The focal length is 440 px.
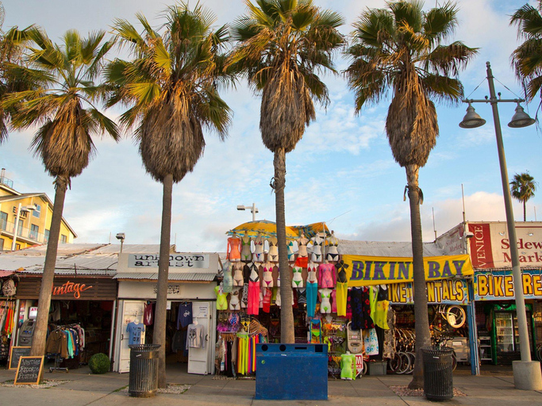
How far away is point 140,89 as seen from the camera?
11.8 metres

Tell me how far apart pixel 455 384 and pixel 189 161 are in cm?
994

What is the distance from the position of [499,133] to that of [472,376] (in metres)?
7.89

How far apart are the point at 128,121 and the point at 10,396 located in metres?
7.66

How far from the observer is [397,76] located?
12.8m

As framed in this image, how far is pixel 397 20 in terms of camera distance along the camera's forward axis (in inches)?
494

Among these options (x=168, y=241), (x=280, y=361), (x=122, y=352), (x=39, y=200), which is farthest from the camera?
(x=39, y=200)

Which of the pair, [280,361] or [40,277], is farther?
[40,277]

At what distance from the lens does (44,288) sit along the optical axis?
12.8 meters

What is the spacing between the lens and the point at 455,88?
1323 centimetres

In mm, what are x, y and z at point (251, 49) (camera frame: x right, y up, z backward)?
(-545, 4363, -12499)

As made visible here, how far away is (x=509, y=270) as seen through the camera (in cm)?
1491

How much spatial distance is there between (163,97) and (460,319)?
12.5 meters

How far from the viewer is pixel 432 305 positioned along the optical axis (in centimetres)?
1659

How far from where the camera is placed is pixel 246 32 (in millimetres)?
12855

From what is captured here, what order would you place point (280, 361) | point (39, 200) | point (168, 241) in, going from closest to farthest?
point (280, 361)
point (168, 241)
point (39, 200)

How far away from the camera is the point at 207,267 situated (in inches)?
596

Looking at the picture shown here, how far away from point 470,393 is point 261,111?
9.35 m

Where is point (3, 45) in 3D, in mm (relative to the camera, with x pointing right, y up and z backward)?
(-8313, 4895, -13522)

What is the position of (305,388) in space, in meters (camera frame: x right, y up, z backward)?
(0.79, -4.19, -9.98)

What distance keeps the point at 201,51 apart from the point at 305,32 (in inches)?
120

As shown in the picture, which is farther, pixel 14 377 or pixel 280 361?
pixel 14 377

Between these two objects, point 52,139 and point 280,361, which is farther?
point 52,139
